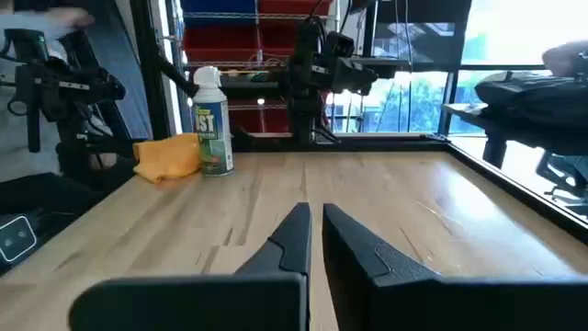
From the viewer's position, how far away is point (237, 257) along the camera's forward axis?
36.4cm

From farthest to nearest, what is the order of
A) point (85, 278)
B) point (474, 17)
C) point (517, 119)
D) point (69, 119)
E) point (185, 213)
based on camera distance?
point (474, 17)
point (517, 119)
point (69, 119)
point (185, 213)
point (85, 278)

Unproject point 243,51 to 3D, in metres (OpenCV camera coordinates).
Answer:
(-0.415, -0.921, 2.390)

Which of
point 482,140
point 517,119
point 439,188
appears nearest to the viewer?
point 439,188

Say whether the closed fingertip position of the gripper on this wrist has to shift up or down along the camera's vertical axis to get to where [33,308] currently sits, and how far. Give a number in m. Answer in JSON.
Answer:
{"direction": "down", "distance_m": 0.124}

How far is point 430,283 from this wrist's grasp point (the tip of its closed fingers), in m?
0.072

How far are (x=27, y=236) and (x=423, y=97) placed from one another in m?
3.678

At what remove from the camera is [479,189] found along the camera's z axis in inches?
21.33

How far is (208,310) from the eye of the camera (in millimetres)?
34

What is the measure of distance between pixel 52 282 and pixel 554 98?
4.560 ft

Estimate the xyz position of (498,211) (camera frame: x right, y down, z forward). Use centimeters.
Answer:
(32.3, 7.2, 46.7)

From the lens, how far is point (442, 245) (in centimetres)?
38.4

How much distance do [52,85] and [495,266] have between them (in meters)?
0.932

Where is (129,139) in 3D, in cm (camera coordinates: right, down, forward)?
(-45.9, -7.4, 81.4)

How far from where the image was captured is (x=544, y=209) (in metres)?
0.455

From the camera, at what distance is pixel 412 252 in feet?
1.221

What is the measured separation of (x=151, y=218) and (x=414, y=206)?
41.9cm

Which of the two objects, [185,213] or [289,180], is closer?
[185,213]

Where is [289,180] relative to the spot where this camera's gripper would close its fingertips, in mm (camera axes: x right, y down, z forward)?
(-21, 10, 476)

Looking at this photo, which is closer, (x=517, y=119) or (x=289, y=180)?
(x=289, y=180)

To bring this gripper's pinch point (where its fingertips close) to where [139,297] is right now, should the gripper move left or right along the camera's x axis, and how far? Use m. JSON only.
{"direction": "left", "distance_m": 0.029}

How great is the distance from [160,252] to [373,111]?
11.200 ft

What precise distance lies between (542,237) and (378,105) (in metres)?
3.262

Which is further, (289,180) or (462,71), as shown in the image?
(462,71)

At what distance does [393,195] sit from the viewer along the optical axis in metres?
0.522

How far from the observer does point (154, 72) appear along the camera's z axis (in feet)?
2.212

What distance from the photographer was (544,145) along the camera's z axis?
947mm
